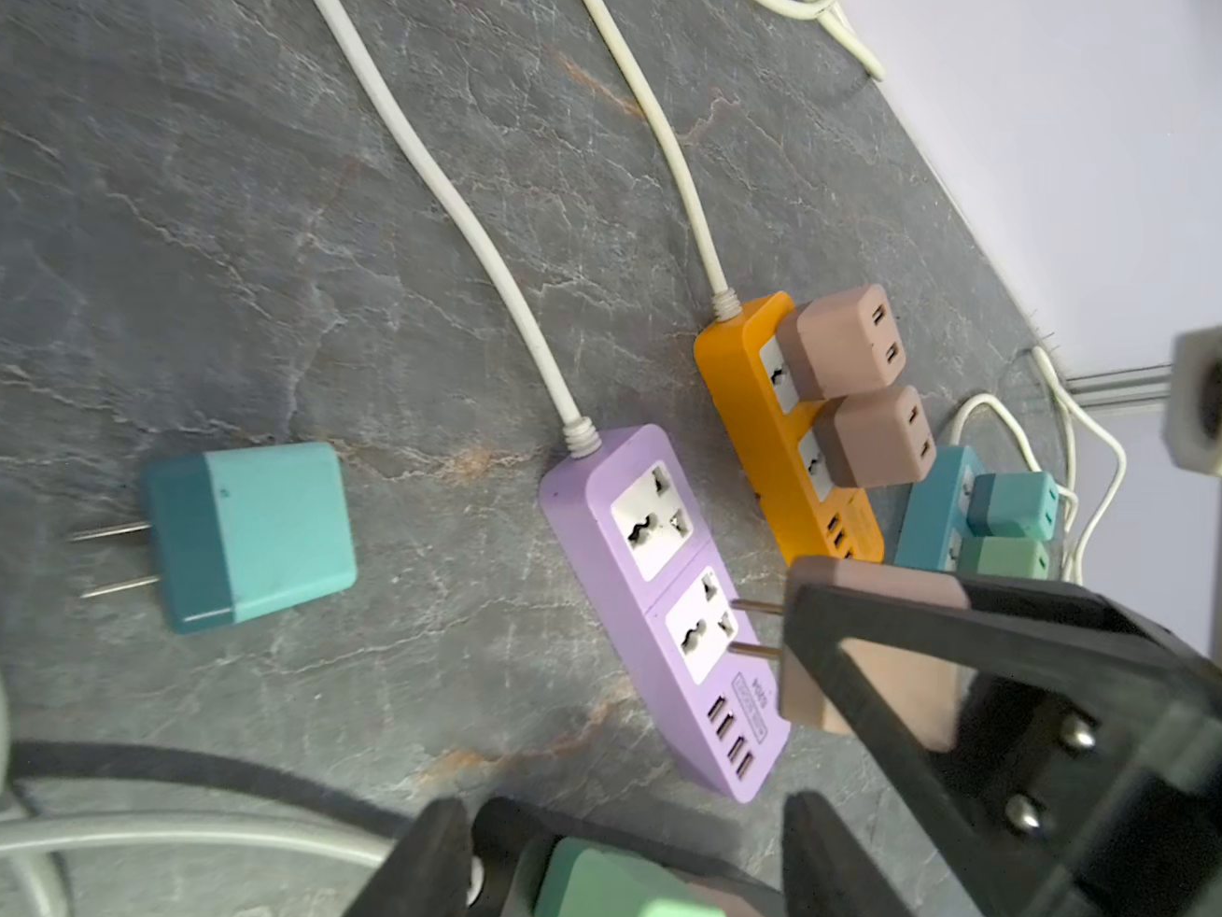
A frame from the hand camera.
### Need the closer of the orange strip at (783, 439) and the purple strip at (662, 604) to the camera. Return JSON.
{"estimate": "purple strip"}

